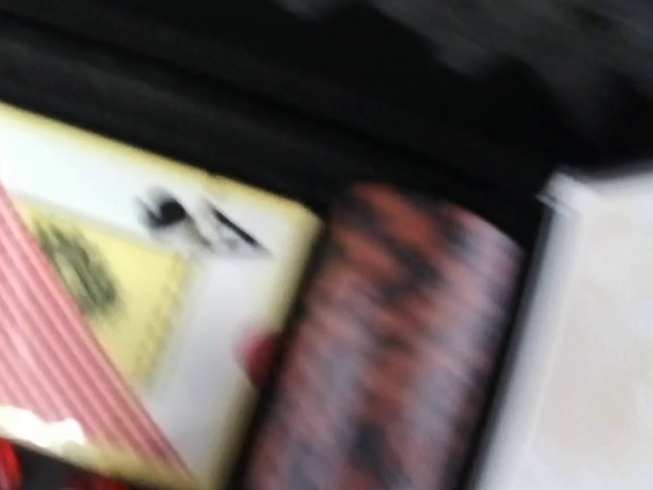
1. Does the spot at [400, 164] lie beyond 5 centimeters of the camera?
Yes
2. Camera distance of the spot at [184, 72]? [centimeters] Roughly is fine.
11 centimeters
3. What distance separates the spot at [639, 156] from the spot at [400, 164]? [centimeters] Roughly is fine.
5 centimeters
